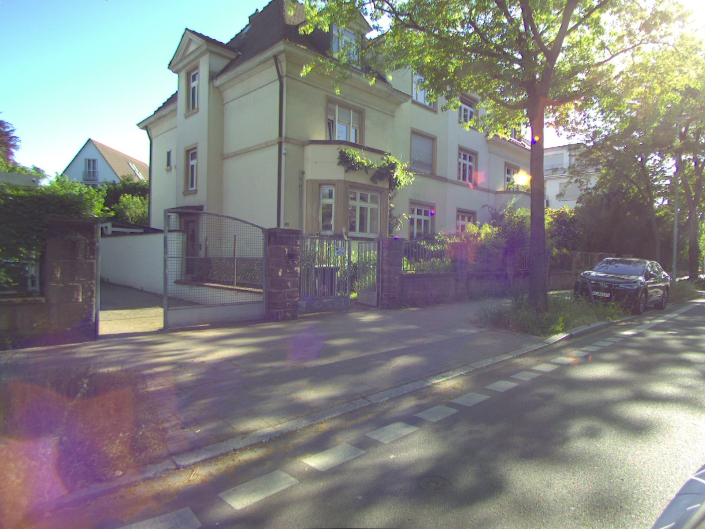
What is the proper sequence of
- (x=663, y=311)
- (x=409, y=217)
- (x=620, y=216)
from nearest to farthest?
1. (x=663, y=311)
2. (x=409, y=217)
3. (x=620, y=216)

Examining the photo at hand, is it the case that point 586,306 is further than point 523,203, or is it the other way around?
point 523,203

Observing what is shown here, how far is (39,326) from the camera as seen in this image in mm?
6056

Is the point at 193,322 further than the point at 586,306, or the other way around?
the point at 586,306

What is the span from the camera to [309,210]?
48.0ft

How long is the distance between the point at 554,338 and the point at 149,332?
727 centimetres

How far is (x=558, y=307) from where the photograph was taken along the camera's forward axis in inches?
401

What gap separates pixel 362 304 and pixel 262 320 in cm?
365

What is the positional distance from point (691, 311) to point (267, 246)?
12853 mm

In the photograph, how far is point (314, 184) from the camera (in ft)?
50.0

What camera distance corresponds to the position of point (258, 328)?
306 inches

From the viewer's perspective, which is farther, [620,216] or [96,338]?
[620,216]

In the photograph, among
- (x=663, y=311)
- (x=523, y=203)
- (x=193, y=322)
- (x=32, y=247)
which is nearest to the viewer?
(x=32, y=247)

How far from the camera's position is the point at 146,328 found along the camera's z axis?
752cm

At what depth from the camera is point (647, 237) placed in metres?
30.0

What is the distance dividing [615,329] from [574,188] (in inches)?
1432

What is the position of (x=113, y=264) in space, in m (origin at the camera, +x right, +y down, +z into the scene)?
(-8.92, -0.02, 16.36)

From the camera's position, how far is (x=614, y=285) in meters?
12.9

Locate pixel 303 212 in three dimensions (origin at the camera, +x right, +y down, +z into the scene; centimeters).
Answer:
(-174, -179, 1555)

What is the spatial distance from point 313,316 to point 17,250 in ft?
16.9

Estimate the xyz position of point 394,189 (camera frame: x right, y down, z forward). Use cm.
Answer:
(184, -315, 1901)

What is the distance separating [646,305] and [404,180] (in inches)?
404

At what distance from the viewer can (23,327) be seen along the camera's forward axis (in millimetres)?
5929
